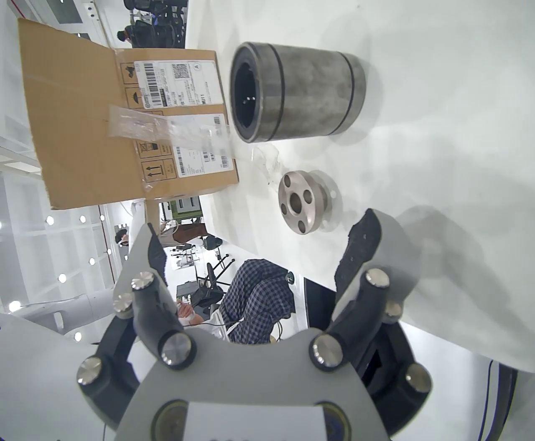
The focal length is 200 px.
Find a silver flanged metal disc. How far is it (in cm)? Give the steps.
Position in the image: (301, 198)
Edge pixels: (302, 171), (302, 234)
Apparent span = 234 - 171 = 63 px
Physical span ≈ 5.3 cm
Distance = focal length × physical span / apparent span = 200 × 5.3 / 63 = 16.8 cm
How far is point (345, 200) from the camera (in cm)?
14.8
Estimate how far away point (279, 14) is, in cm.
16.4
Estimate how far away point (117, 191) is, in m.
0.275
